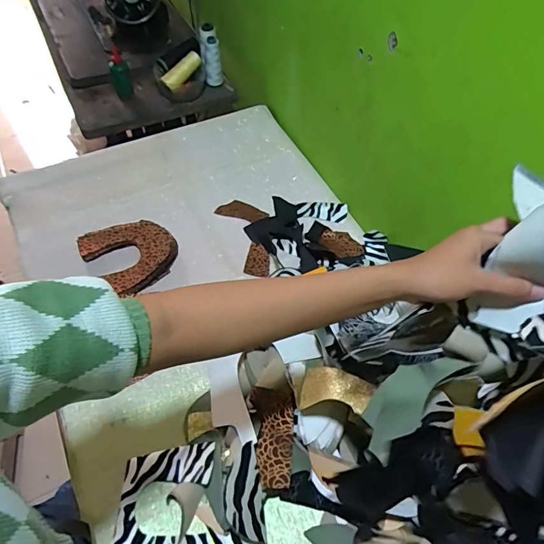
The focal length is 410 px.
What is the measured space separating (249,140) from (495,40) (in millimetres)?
578

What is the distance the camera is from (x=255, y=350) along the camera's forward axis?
654mm

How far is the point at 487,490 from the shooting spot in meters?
0.43

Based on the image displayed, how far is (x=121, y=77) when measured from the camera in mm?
959

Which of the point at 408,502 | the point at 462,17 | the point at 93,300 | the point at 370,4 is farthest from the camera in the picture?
the point at 370,4

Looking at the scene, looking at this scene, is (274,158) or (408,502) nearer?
(408,502)

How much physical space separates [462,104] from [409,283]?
0.946ft

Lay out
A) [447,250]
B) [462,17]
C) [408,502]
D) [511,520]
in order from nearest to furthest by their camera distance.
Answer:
[447,250] → [511,520] → [462,17] → [408,502]

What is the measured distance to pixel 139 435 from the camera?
0.60m

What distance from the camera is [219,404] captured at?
0.61 meters

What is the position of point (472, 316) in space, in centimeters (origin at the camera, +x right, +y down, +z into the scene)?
(19.0, 4.2, 39.0)

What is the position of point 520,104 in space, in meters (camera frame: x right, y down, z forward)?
(0.274, -0.185, 0.450)

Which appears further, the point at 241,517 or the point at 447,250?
the point at 241,517

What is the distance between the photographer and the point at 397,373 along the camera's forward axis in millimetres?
447

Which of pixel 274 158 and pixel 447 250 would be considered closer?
pixel 447 250

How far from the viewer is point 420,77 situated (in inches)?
21.57

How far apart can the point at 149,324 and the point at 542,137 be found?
1.441 ft

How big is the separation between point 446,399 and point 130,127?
0.91 metres

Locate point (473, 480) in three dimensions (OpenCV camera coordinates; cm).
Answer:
(21.7, 22.3, 44.6)

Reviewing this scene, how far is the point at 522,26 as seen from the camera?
41.9 centimetres

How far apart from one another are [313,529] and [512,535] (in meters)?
0.23

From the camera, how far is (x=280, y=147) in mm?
941

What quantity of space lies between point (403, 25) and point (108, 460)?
71.2 cm
